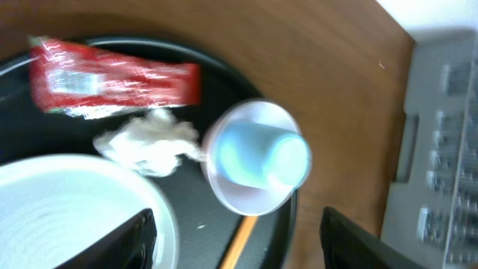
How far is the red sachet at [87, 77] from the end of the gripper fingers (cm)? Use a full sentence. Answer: Measured at the fingertips, my distance to the red sachet at [87, 77] is 17.4 cm.
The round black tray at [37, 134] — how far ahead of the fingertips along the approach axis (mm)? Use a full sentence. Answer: Looking down the gripper's axis, the fingertips are behind the round black tray at [37, 134] by 105 mm.
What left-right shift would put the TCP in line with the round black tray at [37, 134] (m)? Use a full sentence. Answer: The sideways correction needed to align the end effector with the round black tray at [37, 134] is 0.164 m left.
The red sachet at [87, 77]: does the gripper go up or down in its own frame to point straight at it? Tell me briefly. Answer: Move up.
